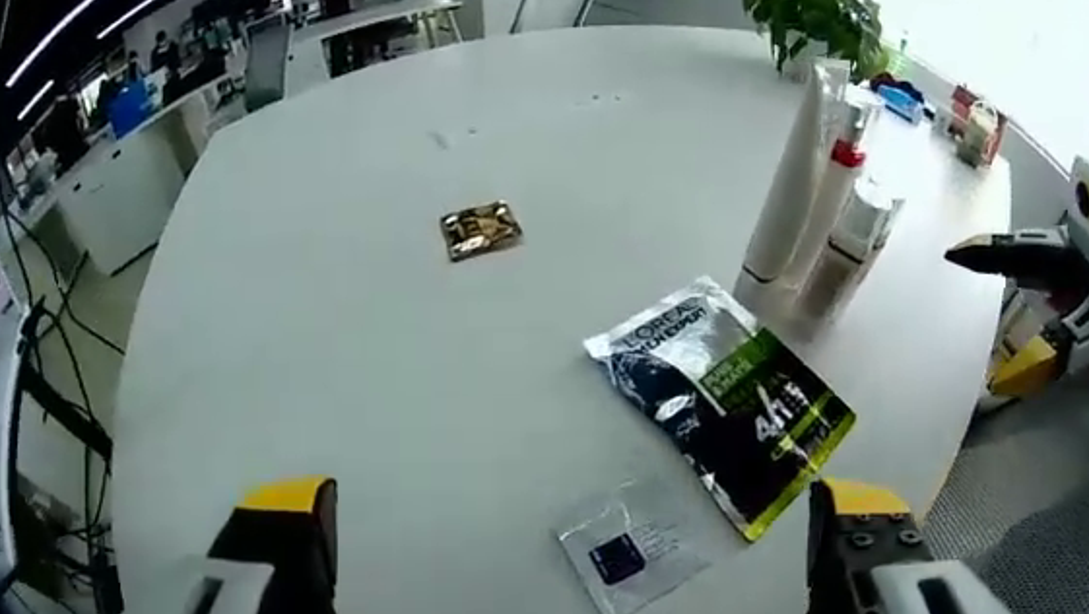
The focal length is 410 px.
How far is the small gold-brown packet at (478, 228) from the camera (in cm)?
36.4
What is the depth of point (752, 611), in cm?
15.0
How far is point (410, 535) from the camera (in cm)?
18.2
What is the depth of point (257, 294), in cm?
29.7
